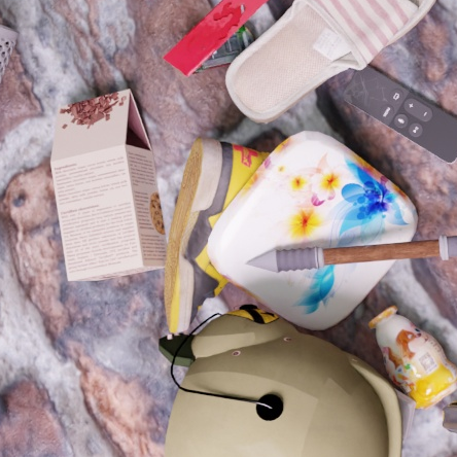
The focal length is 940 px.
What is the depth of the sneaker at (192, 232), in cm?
103.5
